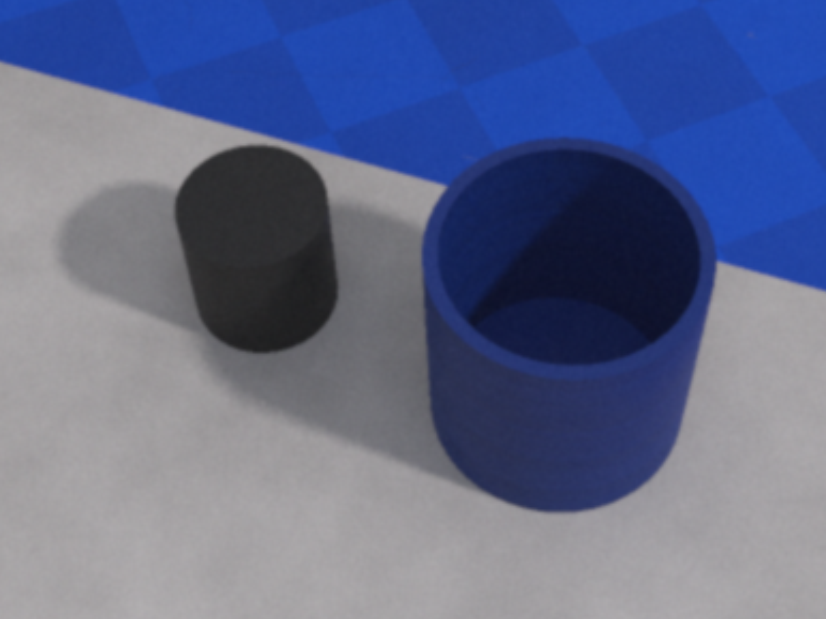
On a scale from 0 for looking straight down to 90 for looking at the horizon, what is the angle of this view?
~33°
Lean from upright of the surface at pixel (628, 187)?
~0°
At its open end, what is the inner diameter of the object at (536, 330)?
~5.9 cm
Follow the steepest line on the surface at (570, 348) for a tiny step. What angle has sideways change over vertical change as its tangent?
~90°
